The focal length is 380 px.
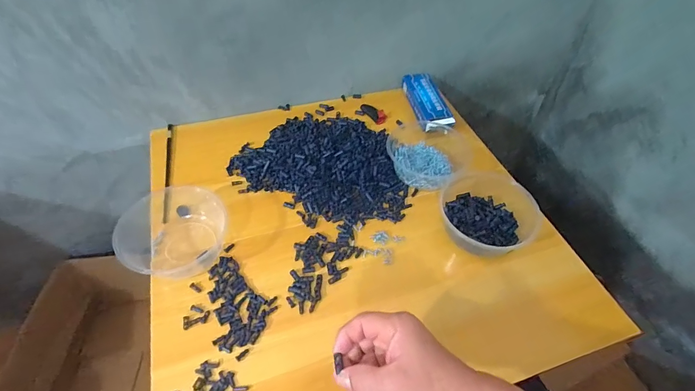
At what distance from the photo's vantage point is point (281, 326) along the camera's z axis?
0.476 meters

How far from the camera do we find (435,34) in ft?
2.480

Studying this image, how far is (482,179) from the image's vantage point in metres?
0.586

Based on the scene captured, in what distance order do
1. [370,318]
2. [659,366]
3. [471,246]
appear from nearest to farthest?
1. [370,318]
2. [471,246]
3. [659,366]

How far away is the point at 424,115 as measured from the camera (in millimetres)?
704

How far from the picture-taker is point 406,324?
0.339 m

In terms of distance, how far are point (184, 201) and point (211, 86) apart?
0.218 metres

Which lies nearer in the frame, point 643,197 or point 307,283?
point 307,283

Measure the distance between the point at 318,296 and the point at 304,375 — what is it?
9.8 centimetres

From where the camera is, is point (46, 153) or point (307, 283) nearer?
point (307, 283)

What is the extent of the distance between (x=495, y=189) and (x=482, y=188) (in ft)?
0.067

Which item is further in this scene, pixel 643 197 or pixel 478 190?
pixel 643 197

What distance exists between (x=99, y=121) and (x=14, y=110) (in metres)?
0.111

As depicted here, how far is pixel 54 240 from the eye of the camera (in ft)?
2.664

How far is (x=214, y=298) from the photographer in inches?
19.40

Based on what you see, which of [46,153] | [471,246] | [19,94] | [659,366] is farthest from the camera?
[659,366]

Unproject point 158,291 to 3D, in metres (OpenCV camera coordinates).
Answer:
(-0.249, 0.127, 0.495)

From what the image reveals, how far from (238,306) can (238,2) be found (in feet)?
1.510

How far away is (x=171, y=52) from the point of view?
23.90 inches

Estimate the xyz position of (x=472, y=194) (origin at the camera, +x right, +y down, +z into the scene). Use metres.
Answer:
(0.199, -0.001, 0.600)

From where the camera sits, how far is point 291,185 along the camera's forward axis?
0.608 m

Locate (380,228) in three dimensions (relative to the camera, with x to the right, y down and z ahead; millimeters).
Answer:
(50, 50, 569)

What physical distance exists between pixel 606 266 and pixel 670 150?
1.103 feet
